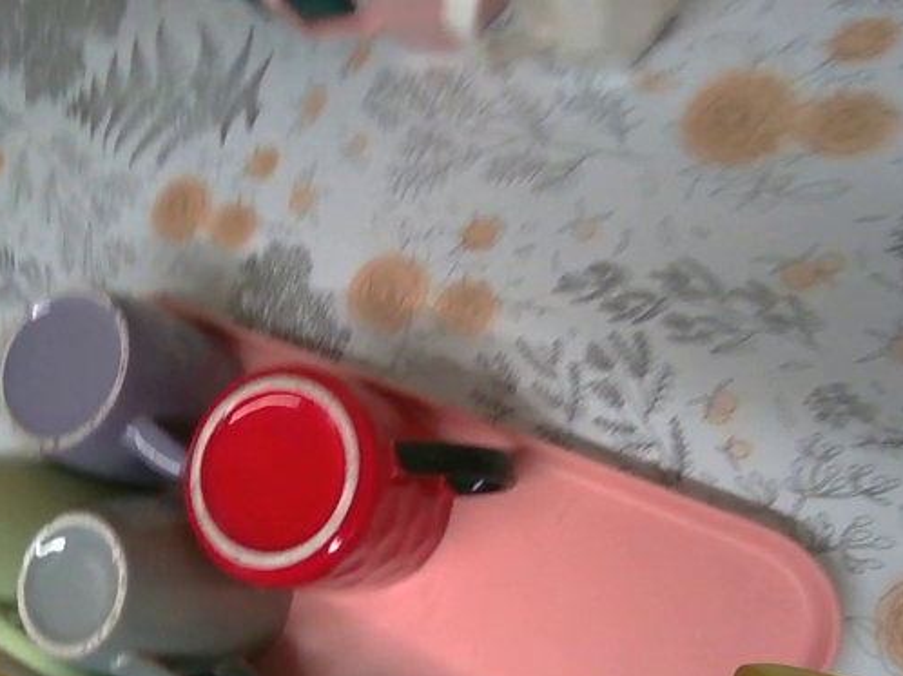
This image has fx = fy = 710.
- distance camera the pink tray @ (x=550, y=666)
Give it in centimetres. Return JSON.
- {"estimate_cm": 28.8}
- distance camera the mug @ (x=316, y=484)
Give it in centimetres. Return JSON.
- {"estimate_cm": 25.0}
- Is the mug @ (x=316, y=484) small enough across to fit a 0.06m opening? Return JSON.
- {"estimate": false}
